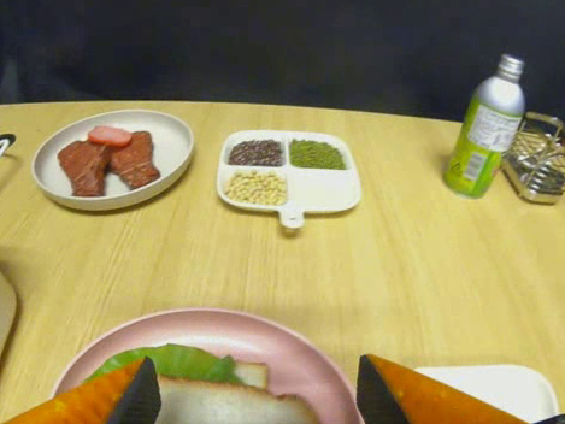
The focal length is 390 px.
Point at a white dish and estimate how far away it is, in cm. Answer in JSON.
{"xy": [507, 387], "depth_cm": 23.0}
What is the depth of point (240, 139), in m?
0.505
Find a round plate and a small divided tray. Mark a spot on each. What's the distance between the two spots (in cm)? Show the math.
Round plate: at (170, 131), depth ≈ 50.7 cm
Small divided tray: at (321, 188), depth ≈ 43.2 cm
Gap in the image plane ≈ 20.7 cm
Depth gap = 50.7 − 43.2 = 7.5 cm
Distance = √(gap in the image plane² + depth gap²) = √(20.7² + 7.5²) = 22.0 cm
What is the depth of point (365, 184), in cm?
46.5
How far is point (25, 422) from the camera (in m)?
0.084
